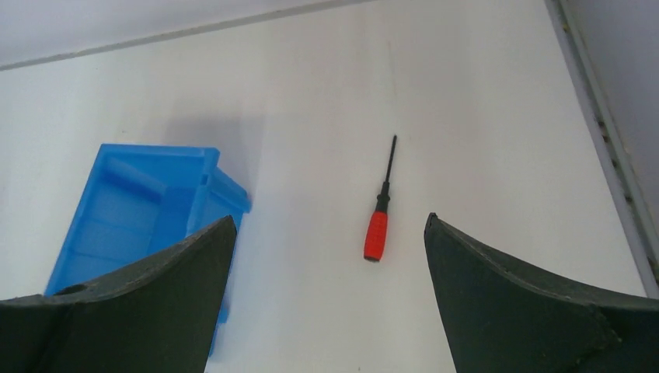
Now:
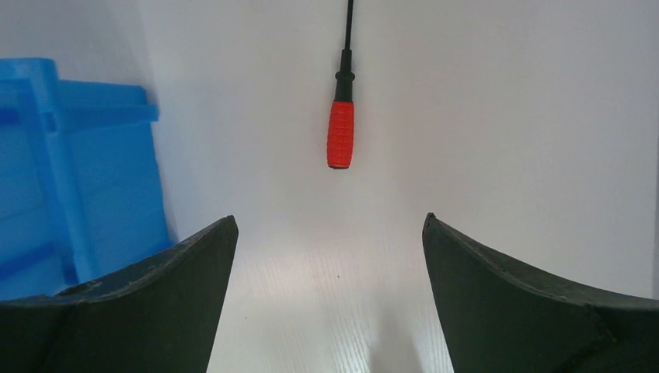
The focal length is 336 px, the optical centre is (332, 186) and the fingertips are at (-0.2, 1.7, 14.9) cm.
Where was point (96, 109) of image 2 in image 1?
[225, 186]
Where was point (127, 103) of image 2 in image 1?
[237, 194]
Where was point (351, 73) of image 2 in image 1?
[388, 196]
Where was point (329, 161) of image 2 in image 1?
[364, 252]
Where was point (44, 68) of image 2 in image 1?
[215, 153]
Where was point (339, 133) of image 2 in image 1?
[375, 232]
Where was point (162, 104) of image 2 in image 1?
[255, 204]
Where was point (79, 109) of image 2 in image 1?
[219, 181]
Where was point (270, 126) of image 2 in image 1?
[325, 227]
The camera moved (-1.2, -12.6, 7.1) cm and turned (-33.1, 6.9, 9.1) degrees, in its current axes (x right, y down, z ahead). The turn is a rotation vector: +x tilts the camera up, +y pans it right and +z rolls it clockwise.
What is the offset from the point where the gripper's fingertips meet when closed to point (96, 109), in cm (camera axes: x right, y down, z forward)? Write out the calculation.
Same point in image 1: (225, 186)
Lens distortion: small
Without the rotation = (225, 186) rotated by (33.1, -6.9, -9.1) degrees = (137, -11)
Parallax in y = -11 - 109 = -120 px
Pixels from centre = -11 - 186 = -197 px
Depth = (focal length · move down - pixels from centre · move ahead) / parallax = (336 · (-12.6) - (-197) · 7.1) / (-120) = (-4233.6 - (-1398.7)) / (-120) = -2834.9 / (-120) = 23.6 cm
Right of the camera ≈ -16.8 cm
Down from the camera ≈ -5.5 cm
Offset = (right, down, depth) - fingertips = (-16.8, -5.5, 23.6) - (-0.2, 1.7, 14.9) = (-16.6, -7.2, 8.7) cm
Between the fingers? no
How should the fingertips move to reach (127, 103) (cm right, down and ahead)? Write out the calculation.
Same point in image 1: (237, 194)
Lens distortion: small
Without the rotation = (237, 194) rotated by (33.1, -6.9, -9.1) degrees = (156, -2)
Parallax in y = -2 - 103 = -105 px
Pixels from centre = -2 - 186 = -188 px
Depth = (focal length · move down - pixels from centre · move ahead) / parallax = (336 · (-12.6) - (-188) · 7.1) / (-105) = (-4233.6 - (-1334.8)) / (-105) = -2898.8 / (-105) = 27.6 cm
Right of the camera ≈ -17.0 cm
Down from the camera ≈ -6.9 cm
Offset = (right, down, depth) - fingertips = (-17.0, -6.9, 27.6) - (-0.2, 1.7, 14.9) = (-16.8, -8.6, 12.7) cm
Between the fingers? no
